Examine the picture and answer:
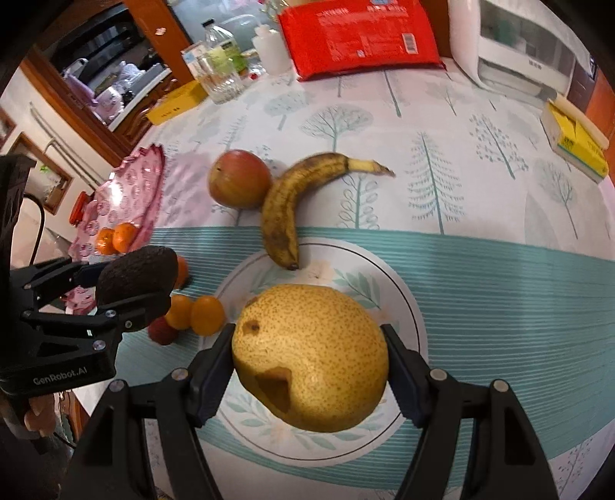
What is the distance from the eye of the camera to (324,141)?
263mm

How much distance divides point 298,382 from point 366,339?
0.097 ft

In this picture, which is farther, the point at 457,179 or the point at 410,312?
the point at 457,179

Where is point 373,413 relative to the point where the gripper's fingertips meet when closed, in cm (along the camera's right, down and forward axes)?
(4.9, 7.8, 2.1)

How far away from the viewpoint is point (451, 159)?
212 mm

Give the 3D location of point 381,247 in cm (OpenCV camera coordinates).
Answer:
(6.3, -1.5, 19.8)

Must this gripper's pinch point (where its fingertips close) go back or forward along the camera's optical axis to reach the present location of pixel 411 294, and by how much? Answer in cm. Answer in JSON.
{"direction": "forward", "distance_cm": 4.8}

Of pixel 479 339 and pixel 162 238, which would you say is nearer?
pixel 479 339

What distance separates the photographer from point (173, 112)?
0.440 meters

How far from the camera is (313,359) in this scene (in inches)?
3.01

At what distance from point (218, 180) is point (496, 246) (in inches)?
10.86

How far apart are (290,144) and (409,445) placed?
1.133 feet

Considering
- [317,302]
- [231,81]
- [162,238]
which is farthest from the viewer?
[231,81]

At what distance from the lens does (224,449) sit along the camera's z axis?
0.161 m

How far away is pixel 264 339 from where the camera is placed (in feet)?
0.274

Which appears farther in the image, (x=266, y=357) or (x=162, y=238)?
(x=162, y=238)

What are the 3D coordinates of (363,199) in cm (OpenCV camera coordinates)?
(5.3, -6.3, 21.9)

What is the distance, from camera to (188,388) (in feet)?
0.225

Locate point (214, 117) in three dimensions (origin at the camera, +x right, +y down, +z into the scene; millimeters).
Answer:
(-187, -293, 372)

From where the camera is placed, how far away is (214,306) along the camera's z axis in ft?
0.633

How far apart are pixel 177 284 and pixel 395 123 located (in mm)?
324

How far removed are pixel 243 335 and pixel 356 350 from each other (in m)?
0.044

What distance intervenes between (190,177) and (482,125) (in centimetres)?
44.0

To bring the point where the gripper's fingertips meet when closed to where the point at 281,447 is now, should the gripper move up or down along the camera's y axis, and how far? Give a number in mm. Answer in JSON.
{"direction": "down", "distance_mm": 117}

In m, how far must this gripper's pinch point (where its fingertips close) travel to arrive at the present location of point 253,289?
0.099

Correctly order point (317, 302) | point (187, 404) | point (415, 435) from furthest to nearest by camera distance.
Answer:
point (415, 435), point (317, 302), point (187, 404)

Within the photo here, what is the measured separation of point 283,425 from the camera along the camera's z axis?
16.1cm
